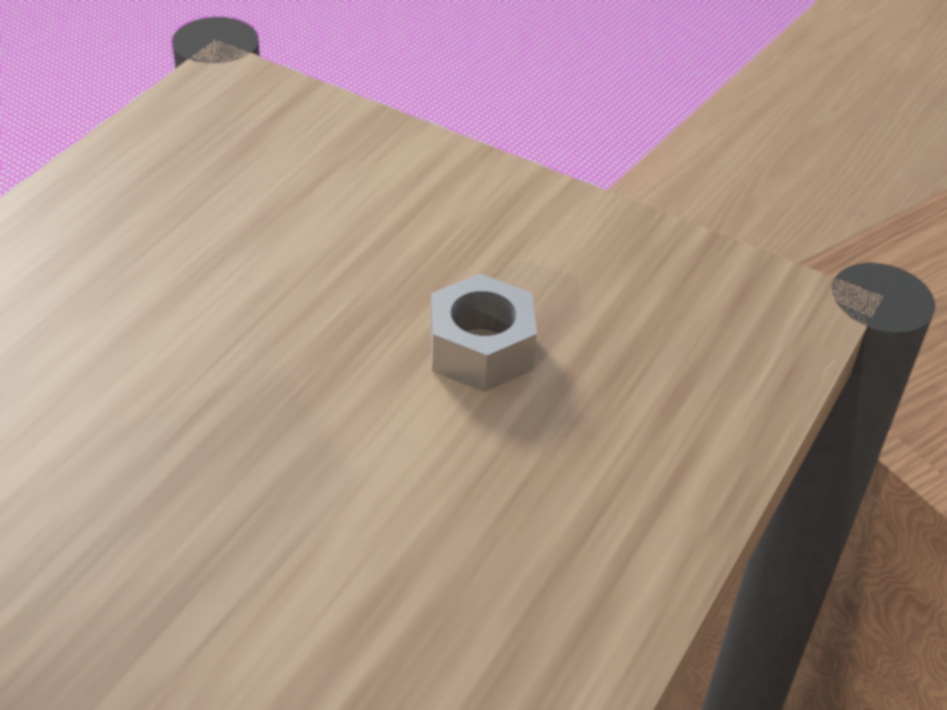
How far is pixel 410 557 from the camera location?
0.235 meters

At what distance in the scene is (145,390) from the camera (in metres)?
0.259

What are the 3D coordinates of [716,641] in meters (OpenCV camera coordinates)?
(0.078, 0.091, 0.447)

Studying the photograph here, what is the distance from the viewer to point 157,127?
0.316m

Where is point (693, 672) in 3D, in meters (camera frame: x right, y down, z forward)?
(0.074, 0.106, 0.467)

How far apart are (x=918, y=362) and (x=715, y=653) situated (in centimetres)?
12.8

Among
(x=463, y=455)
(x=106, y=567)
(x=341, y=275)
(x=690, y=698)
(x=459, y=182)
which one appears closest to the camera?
(x=106, y=567)

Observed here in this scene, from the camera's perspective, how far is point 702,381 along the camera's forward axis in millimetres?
268

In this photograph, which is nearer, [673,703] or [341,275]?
[341,275]

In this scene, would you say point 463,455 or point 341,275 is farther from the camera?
point 341,275

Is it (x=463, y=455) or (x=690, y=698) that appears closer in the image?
(x=463, y=455)

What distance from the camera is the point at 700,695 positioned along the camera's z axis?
1.542 ft

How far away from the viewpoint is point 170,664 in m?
0.218

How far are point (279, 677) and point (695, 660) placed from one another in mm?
271

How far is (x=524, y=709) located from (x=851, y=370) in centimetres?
11.4

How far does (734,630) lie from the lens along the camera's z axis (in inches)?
14.48

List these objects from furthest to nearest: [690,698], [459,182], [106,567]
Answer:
1. [690,698]
2. [459,182]
3. [106,567]

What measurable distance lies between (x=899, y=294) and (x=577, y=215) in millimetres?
69

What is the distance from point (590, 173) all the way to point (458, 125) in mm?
248

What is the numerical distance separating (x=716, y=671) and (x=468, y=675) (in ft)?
0.602

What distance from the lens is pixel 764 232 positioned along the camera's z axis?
81.5cm

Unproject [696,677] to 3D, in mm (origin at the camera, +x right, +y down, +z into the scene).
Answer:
(75, 108, 467)

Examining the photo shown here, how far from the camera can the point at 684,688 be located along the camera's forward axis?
478 millimetres
